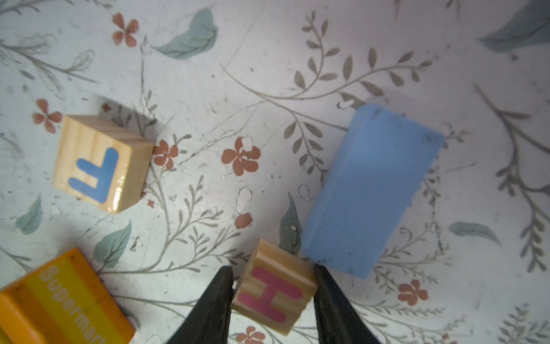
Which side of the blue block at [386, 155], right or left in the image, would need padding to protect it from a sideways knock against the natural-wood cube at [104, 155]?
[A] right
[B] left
B
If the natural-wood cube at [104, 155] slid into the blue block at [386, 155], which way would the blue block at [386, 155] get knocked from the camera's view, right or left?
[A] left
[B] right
B
